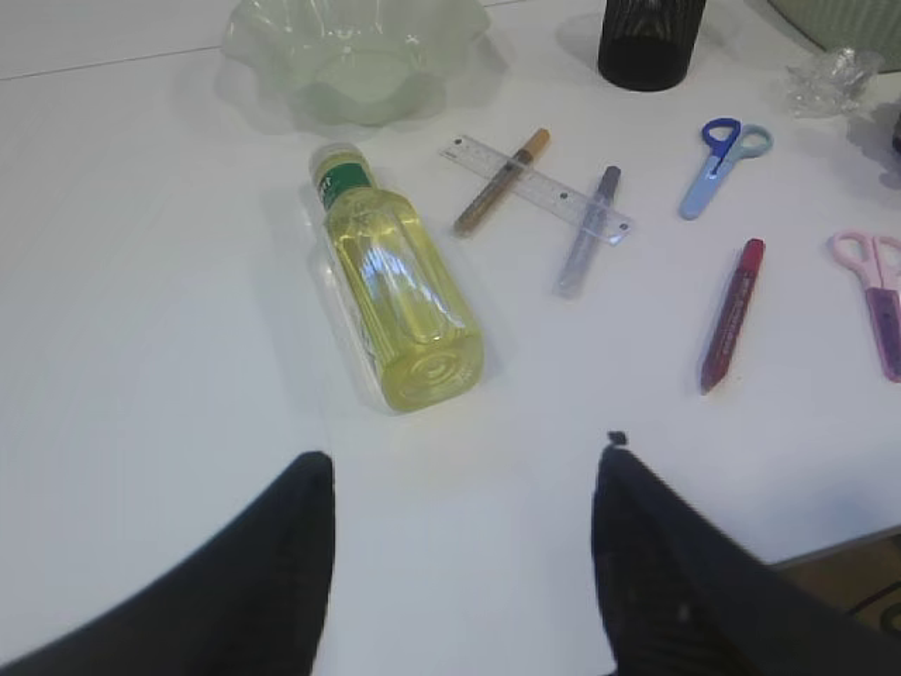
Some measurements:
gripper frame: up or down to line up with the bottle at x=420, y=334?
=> Down.
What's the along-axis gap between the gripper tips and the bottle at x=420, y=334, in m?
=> 0.239 m.
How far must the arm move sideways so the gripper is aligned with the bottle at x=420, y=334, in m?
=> Left 0.021 m.
